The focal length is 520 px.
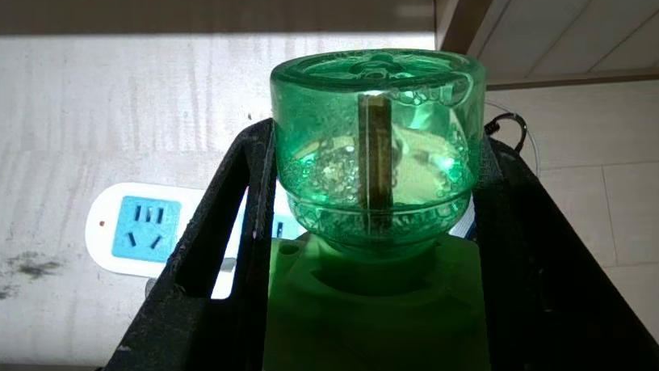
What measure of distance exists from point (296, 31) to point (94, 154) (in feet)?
0.49

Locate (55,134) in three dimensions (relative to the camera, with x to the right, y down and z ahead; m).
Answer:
(-0.175, -0.033, 0.331)

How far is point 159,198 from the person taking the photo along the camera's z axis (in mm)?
301

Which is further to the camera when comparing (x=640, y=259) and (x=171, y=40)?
(x=640, y=259)

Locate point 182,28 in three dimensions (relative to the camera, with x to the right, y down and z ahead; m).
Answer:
(-0.097, -0.103, 0.338)

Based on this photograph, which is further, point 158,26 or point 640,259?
point 640,259

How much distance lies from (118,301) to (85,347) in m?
0.03

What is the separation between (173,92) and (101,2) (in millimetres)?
86

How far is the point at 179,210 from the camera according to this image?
0.971 feet

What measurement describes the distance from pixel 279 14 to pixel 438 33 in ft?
0.34

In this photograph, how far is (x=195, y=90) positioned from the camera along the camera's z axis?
329 mm

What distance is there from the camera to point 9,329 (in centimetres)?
30.9

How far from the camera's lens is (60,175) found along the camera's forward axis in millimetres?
325

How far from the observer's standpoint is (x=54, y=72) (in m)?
0.34

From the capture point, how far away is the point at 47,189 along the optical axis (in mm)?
324

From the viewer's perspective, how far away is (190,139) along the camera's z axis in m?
0.32

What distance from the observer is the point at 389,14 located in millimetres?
326

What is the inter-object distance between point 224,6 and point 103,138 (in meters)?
0.12

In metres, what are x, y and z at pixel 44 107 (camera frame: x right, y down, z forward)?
(-0.185, -0.051, 0.336)

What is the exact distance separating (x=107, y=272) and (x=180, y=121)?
0.329 ft
